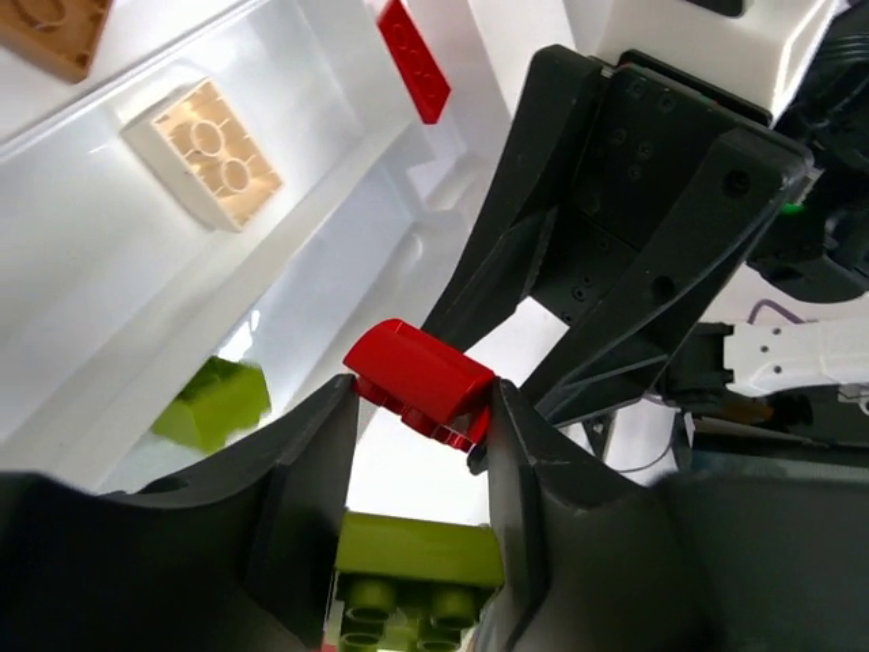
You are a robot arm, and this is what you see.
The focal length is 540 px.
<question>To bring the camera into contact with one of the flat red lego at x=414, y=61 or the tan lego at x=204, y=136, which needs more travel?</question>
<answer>the flat red lego</answer>
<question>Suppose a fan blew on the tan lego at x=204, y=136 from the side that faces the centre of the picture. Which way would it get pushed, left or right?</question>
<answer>left</answer>
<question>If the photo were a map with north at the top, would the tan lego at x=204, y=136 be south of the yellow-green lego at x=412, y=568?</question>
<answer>no</answer>
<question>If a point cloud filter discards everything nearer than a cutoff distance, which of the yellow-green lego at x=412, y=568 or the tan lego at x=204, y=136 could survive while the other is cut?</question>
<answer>the tan lego</answer>
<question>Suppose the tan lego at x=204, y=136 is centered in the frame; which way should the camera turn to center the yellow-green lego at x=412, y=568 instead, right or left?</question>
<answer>right</answer>
